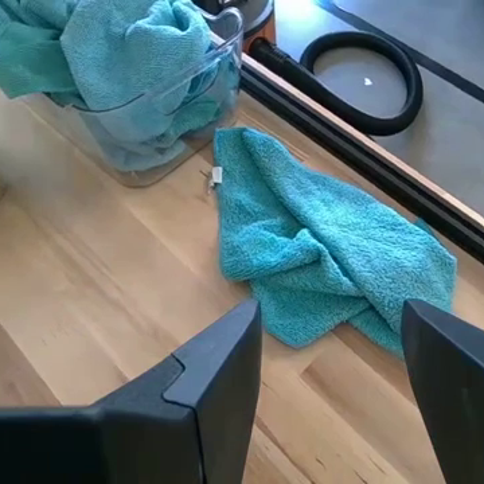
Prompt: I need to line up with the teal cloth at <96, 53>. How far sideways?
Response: left: 6.8 in

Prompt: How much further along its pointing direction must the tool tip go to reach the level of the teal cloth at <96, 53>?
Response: 11.2 in

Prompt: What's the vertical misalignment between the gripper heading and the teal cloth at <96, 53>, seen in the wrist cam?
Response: up: 3.0 in

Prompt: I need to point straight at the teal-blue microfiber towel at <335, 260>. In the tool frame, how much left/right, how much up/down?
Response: right: 0.8 in, down: 3.2 in

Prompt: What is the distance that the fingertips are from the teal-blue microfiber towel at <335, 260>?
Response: 9.7 in

